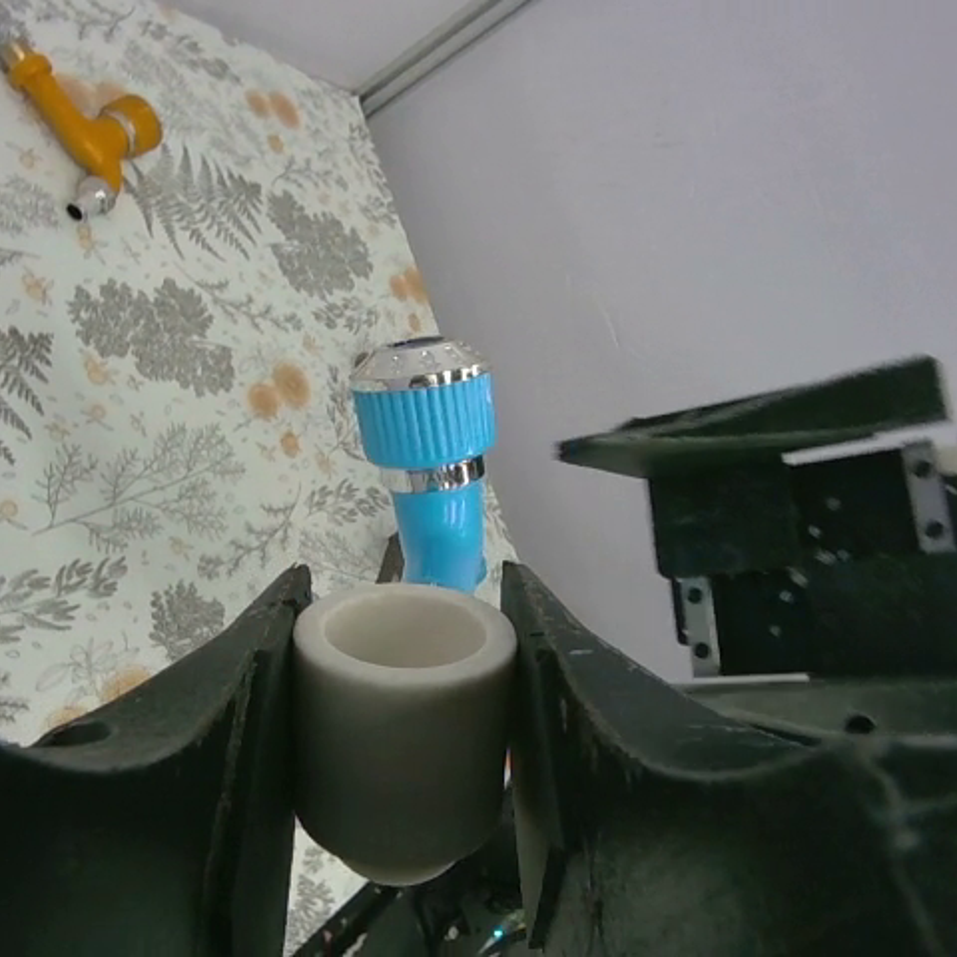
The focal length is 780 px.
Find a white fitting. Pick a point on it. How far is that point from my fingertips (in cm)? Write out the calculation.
Where the fingertips would meet: pixel (408, 584), depth ≈ 14.9 cm
White fitting: pixel (381, 816), depth ≈ 11.0 cm
Forward = object depth - fingertip depth = 11.0 - 14.9 = -3.9 cm
Right of the fingertips ≈ -0.3 cm
Down from the fingertips ≈ 2.8 cm
Straight-line distance = sqrt(forward^2 + right^2 + down^2) = sqrt((-3.9)^2 + (-0.3)^2 + 2.8^2) = 4.8 cm
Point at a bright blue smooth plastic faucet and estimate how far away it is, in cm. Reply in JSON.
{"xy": [421, 389], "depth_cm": 19.7}
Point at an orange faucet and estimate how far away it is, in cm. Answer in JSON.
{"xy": [124, 130], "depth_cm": 52.7}
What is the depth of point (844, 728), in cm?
22.2
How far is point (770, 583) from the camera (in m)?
0.277
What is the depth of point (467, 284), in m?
0.894
